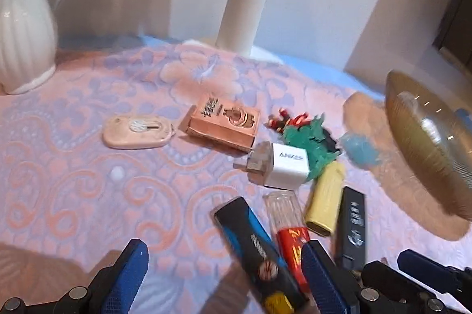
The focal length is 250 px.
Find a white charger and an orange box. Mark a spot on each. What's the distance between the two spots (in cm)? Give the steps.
White charger: at (278, 164), depth ≈ 17.2 cm
Orange box: at (223, 121), depth ≈ 19.7 cm
Gap across the image ≈ 5.2 cm
Depth gap = 19.7 - 17.2 = 2.5 cm
Distance = √(gap across the image² + depth gap²) = √(5.2² + 2.5²) = 5.8 cm
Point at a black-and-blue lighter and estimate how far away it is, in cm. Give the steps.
Pixel: (257, 255)
Opposite edges: (243, 269), (276, 249)
Span in the image = √((276 - 243)² + (269 - 249)²) = 39 px
Physical span ≈ 2.3 cm
Depth = focal length × physical span / span in the image = 250 × 2.3 / 39 = 14.7 cm
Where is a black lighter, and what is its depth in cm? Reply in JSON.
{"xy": [351, 226], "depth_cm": 16.7}
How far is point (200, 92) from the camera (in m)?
0.24
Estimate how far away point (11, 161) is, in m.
0.15
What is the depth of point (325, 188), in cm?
18.8
